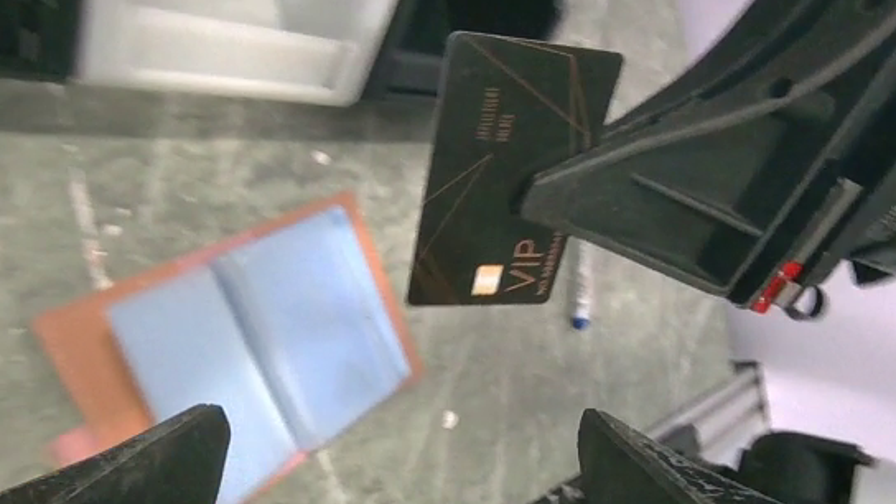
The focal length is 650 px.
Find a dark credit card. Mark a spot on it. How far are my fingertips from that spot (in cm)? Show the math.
Where the fingertips would meet: pixel (431, 428), depth ≈ 14.9 cm
Dark credit card: pixel (524, 102), depth ≈ 18.3 cm
Forward = object depth − fingertip depth = 18.3 − 14.9 = 3.4 cm
Right of the fingertips ≈ 2.7 cm
Down from the fingertips ≈ -8.8 cm
Distance = √(forward² + right² + down²) = √(3.4² + 2.7² + (-8.8)²) = 9.8 cm
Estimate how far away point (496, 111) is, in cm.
18.2
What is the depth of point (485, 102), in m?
0.180
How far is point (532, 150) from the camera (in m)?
0.192
